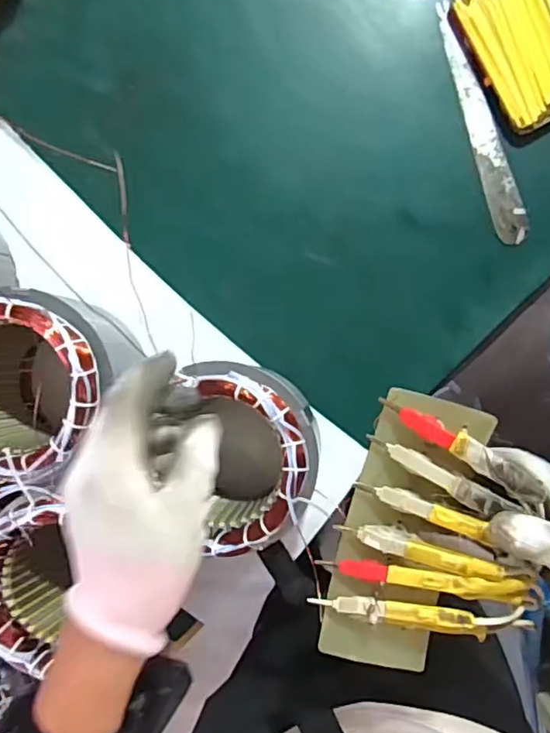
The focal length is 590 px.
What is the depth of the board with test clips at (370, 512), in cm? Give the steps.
Edges: (441, 400), (361, 664)
True size ≈ 17.2 cm
Size in the image = √((441 - 361)² + (664 - 400)²) = 276 px
Distance = focal length × true size / size in the image = 590 × 17.2 / 276 = 36.8 cm
